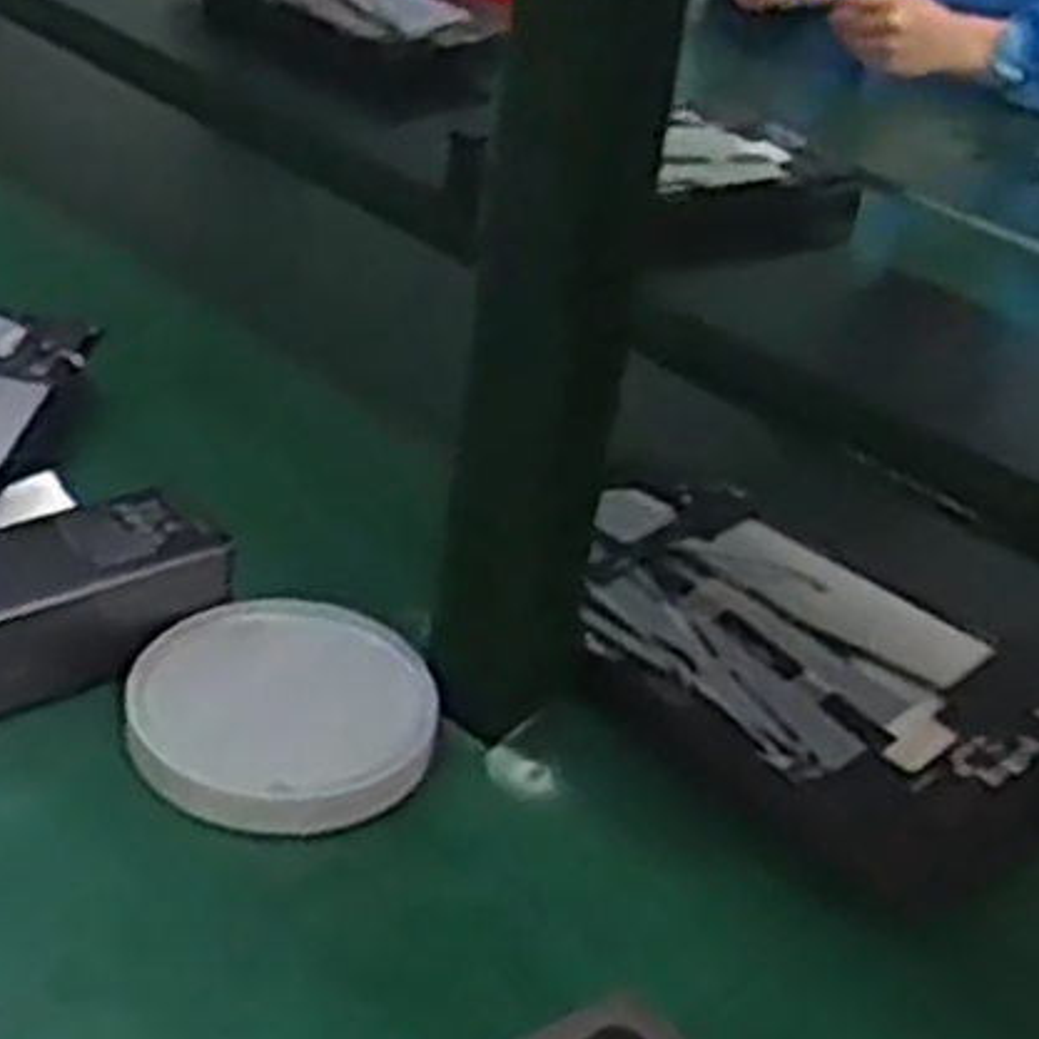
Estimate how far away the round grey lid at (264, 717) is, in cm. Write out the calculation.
Endpoints: (123, 717), (440, 717)
Physical size ≈ 11.8 cm
Size in the image = 440 − 123 = 317 px
Focal length ≈ 1780 px
Depth = focal length × physical size / size in the image = 1780 × 11.8 / 317 = 66.3 cm
